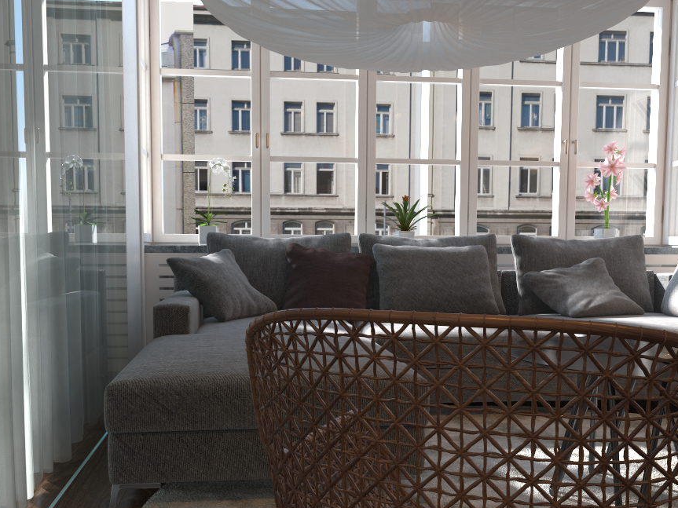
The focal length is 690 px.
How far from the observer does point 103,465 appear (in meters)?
2.46

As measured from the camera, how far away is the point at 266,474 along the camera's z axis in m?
2.04

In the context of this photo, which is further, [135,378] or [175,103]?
[175,103]

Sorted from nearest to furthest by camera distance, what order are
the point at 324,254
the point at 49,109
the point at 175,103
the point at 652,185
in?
the point at 49,109
the point at 324,254
the point at 652,185
the point at 175,103

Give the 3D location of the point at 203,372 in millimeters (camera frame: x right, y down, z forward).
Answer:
(-408, 358, 2067)

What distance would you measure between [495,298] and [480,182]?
51184mm

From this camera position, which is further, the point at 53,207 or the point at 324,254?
the point at 324,254

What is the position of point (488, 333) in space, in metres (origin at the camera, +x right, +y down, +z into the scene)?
(0.68, 0.36, 3.18)

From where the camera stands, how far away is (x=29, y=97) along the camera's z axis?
1945 millimetres

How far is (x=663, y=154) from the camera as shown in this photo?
487 cm

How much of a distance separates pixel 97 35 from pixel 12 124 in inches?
47.5

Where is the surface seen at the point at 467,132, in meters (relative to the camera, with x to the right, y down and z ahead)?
(0.84, -0.80, 4.68)

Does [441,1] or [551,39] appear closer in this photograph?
[441,1]

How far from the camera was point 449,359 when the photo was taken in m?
3.10

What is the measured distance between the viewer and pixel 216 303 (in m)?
3.34

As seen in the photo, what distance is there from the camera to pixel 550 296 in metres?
3.82

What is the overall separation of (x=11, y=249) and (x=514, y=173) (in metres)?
53.5

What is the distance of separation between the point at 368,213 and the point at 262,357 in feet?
11.9

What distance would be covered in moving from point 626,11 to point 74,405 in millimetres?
2187

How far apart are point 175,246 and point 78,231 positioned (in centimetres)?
165

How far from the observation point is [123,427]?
197 cm

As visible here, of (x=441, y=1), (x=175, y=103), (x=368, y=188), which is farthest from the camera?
(x=175, y=103)

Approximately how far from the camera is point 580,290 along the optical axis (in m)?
3.79
